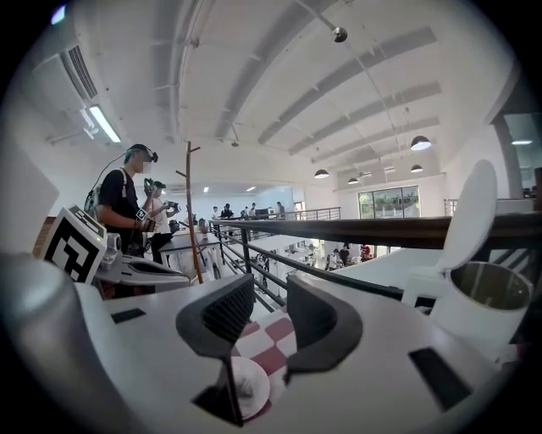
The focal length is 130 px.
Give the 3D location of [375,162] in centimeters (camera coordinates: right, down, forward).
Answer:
(507.9, -253.8, 502.6)

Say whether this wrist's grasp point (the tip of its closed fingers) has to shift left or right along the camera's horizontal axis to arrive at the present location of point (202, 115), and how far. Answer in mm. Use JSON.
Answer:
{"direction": "left", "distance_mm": 1756}

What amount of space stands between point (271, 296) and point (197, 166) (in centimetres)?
414.1

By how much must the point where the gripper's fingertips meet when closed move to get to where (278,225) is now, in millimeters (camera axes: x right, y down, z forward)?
(37, 9, 585)

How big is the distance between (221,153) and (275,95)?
248.2 cm

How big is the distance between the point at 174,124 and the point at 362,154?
705.5 cm

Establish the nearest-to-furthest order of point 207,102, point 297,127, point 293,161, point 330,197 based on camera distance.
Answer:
1. point 207,102
2. point 297,127
3. point 293,161
4. point 330,197

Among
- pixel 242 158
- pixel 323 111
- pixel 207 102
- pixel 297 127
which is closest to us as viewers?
pixel 207 102

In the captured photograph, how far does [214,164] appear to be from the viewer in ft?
12.554

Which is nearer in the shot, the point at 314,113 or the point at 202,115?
the point at 202,115

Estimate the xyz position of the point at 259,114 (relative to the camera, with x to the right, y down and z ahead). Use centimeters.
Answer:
(-37.0, -276.1, 302.3)

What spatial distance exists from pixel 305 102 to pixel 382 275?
12.871 feet

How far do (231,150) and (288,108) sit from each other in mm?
2301

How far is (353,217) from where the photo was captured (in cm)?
607.9

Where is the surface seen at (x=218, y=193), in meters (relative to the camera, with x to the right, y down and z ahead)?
(-2.500, -0.927, 5.606)

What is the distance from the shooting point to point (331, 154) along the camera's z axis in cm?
511.3

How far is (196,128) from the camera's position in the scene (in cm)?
286.5

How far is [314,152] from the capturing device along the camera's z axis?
205.00 inches

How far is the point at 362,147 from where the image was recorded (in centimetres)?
415.1

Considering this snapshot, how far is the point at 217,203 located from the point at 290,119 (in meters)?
4.555

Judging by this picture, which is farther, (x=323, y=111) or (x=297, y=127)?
(x=297, y=127)

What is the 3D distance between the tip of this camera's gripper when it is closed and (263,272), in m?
0.934

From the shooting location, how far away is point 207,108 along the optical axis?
2332 mm

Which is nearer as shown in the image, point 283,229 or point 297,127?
point 283,229

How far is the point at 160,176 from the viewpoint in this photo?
9.393 feet

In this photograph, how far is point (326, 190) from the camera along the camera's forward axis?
6.625 m

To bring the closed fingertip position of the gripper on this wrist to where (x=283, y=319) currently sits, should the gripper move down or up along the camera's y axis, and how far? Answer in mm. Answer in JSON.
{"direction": "down", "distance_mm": 283}
